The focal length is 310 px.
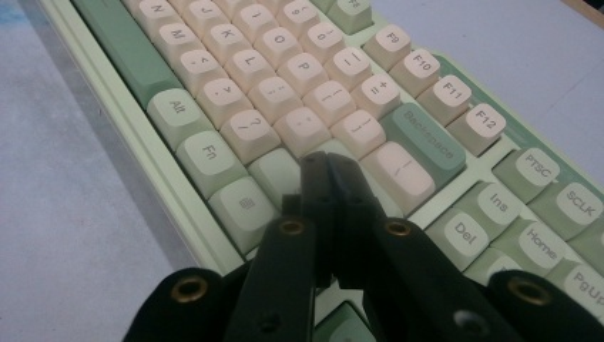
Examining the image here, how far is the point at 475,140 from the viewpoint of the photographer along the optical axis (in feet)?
0.425

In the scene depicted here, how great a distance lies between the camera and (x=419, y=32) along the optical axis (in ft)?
0.732

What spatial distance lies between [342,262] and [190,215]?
0.183ft

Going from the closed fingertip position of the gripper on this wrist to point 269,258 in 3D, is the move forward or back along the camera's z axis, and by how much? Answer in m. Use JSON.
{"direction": "back", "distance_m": 0.051}

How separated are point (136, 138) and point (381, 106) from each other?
9.8 centimetres

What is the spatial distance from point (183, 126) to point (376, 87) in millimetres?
81

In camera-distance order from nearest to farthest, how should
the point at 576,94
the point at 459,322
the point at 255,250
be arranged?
the point at 459,322
the point at 255,250
the point at 576,94

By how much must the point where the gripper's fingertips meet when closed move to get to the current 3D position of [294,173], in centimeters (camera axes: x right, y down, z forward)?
(-1.1, -0.6, -0.7)

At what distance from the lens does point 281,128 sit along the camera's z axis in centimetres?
12.1

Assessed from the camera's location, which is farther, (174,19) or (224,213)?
(174,19)

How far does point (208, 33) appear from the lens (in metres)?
0.138

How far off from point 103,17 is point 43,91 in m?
0.045

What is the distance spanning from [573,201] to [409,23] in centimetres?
16.4

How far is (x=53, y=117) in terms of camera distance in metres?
0.135

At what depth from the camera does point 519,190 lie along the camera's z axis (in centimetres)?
12.4

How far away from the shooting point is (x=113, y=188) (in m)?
0.125

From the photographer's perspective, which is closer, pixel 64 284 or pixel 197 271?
pixel 197 271

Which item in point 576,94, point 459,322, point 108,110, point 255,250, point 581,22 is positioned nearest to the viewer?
point 459,322

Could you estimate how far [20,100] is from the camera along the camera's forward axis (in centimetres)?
13.6

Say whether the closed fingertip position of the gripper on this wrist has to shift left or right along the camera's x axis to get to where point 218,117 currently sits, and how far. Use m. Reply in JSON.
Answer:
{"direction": "left", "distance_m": 0.040}

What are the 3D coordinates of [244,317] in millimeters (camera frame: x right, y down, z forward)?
(-9, 23, 49)

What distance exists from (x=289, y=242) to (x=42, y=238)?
0.102m

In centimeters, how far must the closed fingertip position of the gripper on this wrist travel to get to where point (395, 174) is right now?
2.7

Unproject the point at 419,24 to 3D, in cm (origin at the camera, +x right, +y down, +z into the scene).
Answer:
(8.7, -10.8, 22.8)

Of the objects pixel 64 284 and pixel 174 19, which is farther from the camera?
pixel 174 19

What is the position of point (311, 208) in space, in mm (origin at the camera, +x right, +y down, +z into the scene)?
(2, 9, 76)

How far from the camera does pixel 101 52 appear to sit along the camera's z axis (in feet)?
0.430
